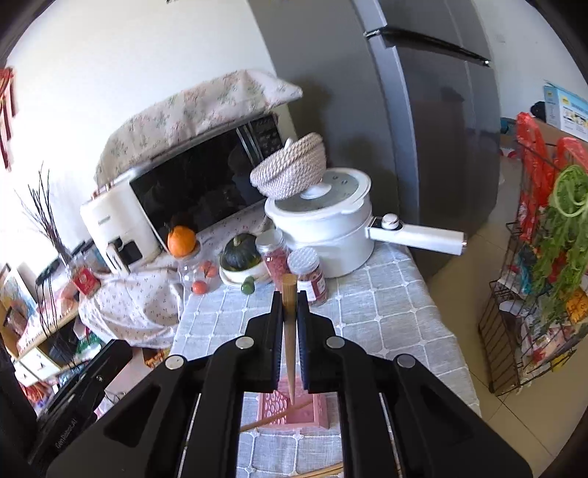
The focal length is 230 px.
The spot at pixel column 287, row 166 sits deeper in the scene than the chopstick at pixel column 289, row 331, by 11.6 inches.
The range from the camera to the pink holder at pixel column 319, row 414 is 8.7 inches.
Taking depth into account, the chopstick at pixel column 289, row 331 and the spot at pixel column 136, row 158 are 22.2 inches apart.
